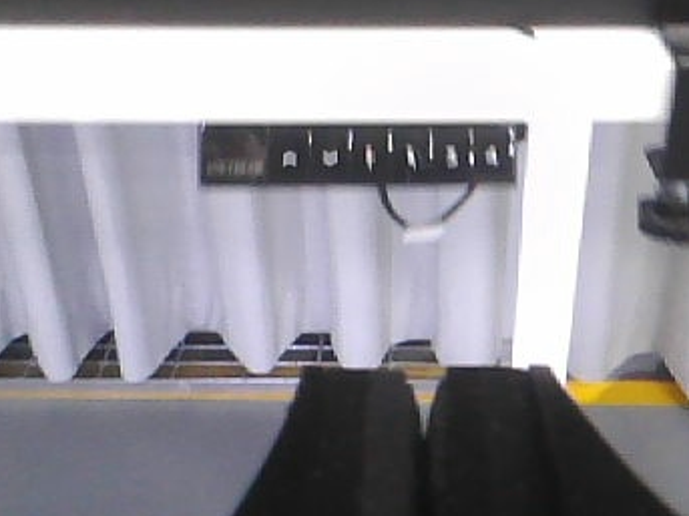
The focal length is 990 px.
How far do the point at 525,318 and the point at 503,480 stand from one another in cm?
68.6

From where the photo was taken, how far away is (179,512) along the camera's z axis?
128.6cm

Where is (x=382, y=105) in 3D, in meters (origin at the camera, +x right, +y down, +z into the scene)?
(0.016, -0.063, 0.404)

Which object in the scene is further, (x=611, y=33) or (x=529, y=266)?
(x=529, y=266)

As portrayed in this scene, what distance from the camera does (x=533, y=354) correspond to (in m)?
0.79

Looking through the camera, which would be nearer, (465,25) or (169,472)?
(465,25)

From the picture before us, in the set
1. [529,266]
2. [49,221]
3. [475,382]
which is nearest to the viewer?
[475,382]

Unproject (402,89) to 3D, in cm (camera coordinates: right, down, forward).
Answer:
(2.4, -7.0, 40.4)

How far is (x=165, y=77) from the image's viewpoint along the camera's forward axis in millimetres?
409

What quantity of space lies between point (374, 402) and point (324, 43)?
0.32 m

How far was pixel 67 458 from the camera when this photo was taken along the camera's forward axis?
53.69 inches

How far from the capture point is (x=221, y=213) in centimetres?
129.2

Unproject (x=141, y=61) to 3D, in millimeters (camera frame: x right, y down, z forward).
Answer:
(-83, -81, 412)

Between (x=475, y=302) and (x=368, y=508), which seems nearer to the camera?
(x=368, y=508)

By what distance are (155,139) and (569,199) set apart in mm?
686

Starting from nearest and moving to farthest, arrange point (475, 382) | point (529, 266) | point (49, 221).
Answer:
point (475, 382), point (529, 266), point (49, 221)

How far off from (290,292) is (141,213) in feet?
0.78

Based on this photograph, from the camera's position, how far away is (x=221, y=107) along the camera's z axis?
40.9 centimetres

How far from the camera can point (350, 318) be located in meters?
1.39

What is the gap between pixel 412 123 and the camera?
0.41m

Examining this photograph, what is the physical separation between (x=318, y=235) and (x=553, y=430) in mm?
1265

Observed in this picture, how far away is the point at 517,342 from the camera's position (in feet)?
2.56
